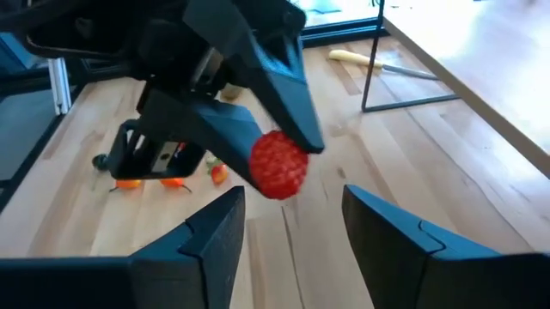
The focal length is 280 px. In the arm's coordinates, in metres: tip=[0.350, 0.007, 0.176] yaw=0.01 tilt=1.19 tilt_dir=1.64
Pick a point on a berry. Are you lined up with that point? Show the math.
Berry: at (277, 163)
Where the gripper would land if lowered vertically: (299, 200)
Offset right in the image ≈ -0.006 m
Offset up in the image ≈ 0.000 m
Image right, in the arm's axes = (cos(yaw), sin(yaw)) = (cos(0.01), sin(0.01)) = (1.000, 0.010)
Image up, in the arm's axes = (-sin(yaw), cos(yaw)) = (-0.010, 1.000)
Move = offset right × image right + offset up × image up = -0.006 × (1.000, 0.010) + 0.000 × (-0.010, 1.000) = (-0.006, 0.000) m
Target = tip + move = (0.350, 0.007) + (-0.006, 0.000) = (0.344, 0.007) m
Distance to move = √((-0.006)² + 0.000²) = 0.006 m
Lined up (within 0.02 m)? 0.006 < 0.02, so yes
